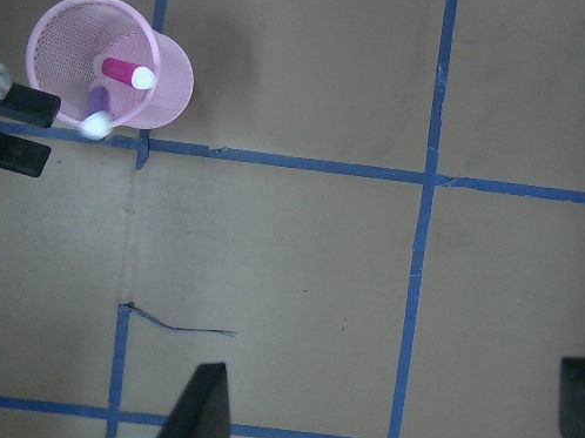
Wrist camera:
tool tip to the pink pen at (x=134, y=75), in tool frame
[centimeters] Answer: Left 14.9cm, up 10.0cm, forward 19.8cm
